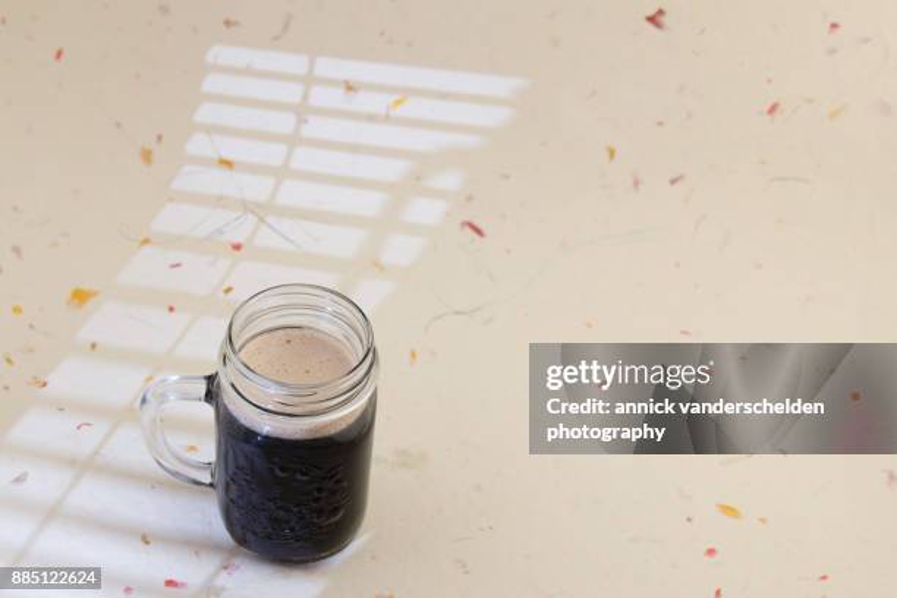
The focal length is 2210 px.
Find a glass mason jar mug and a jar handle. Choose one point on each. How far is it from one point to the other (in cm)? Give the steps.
Glass mason jar mug: pixel (285, 422), depth ≈ 106.9 cm
Jar handle: pixel (159, 434), depth ≈ 113.0 cm
Gap across the image ≈ 7.0 cm
Depth gap = 113.0 − 106.9 = 6.1 cm
Straight-line distance = √(gap across the image² + depth gap²) = √(7.0² + 6.1²) = 9.3 cm
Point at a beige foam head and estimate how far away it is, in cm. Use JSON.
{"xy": [296, 370], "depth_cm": 108.3}
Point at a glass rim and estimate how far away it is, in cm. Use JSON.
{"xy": [307, 387], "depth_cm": 104.7}
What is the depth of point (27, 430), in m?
1.181
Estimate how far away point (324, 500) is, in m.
1.105
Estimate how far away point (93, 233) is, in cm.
127.4
